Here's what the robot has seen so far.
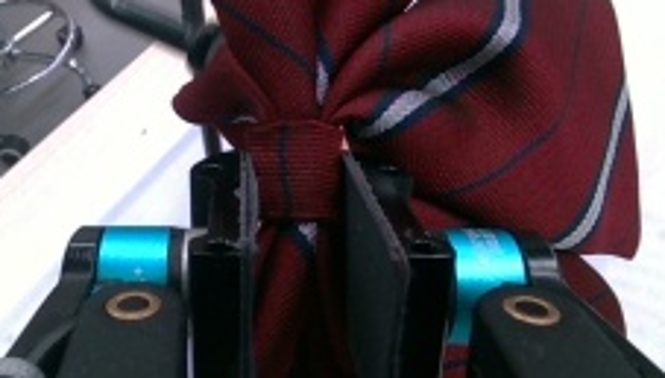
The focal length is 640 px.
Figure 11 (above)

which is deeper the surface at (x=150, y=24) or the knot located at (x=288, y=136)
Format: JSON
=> {"value": "surface at (x=150, y=24)"}
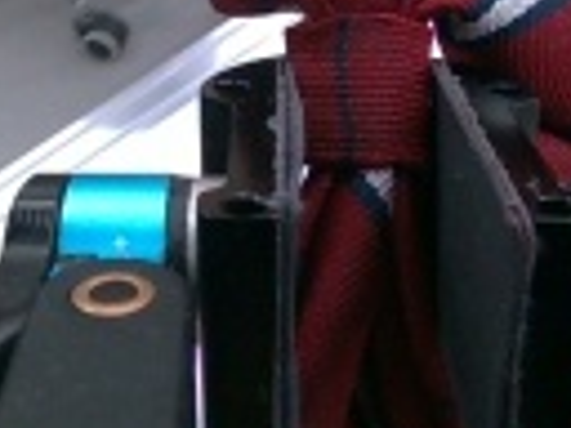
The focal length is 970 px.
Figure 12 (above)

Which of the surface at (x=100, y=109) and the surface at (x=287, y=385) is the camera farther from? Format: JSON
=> {"value": "surface at (x=100, y=109)"}
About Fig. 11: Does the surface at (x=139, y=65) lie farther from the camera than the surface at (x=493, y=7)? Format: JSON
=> {"value": true}
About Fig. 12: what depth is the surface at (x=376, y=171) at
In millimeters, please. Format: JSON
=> {"value_mm": 99}
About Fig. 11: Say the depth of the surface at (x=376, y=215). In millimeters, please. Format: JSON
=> {"value_mm": 85}
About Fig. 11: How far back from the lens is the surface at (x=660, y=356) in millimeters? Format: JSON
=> {"value_mm": 300}
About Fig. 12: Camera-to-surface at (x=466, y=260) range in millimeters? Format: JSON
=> {"value_mm": 88}
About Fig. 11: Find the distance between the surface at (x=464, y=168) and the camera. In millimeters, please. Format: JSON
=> {"value_mm": 104}
